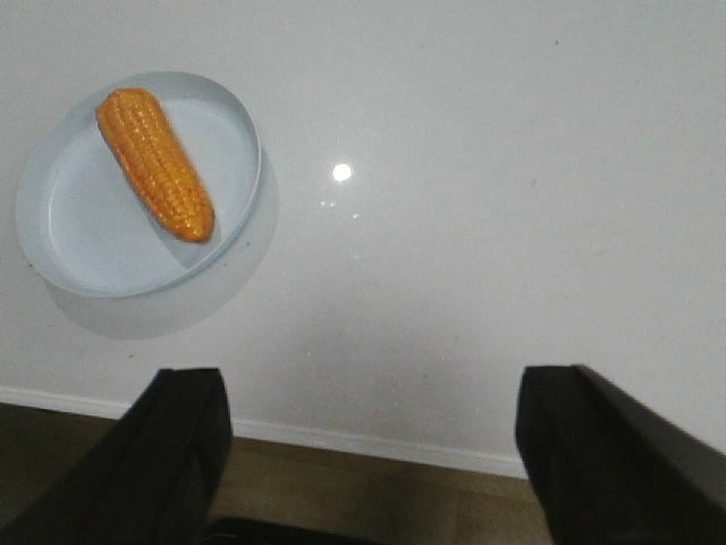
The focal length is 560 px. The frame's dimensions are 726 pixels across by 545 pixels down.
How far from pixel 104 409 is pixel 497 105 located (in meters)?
0.336

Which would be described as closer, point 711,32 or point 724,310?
point 724,310

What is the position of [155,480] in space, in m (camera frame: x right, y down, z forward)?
(-0.029, 0.031, 0.080)

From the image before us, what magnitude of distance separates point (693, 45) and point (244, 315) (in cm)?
36.5

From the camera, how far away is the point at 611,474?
8.1cm

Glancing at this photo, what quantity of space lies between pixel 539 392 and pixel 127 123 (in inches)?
14.42

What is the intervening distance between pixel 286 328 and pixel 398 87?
0.654ft

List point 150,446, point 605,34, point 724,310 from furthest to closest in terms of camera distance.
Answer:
point 605,34 > point 724,310 > point 150,446

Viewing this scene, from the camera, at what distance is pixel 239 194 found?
40.4 centimetres

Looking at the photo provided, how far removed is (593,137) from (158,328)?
32.1cm

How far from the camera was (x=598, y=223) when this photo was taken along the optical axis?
35.8cm

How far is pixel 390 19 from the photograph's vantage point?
448 millimetres

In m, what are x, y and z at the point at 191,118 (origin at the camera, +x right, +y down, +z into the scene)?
(-0.131, -0.110, 0.438)

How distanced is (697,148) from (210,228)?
32.6 cm

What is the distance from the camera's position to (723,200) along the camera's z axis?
352 mm

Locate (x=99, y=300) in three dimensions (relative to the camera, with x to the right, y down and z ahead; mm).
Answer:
(-181, 28, 390)

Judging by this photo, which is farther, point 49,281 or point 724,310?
point 49,281

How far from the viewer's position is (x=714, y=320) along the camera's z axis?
32.5 centimetres

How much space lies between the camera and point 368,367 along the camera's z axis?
34.5 cm

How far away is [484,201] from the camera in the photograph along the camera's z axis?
376mm

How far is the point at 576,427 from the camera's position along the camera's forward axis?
9.1cm

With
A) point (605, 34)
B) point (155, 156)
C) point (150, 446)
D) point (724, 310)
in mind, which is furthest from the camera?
point (605, 34)

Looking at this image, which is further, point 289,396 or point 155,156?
point 155,156
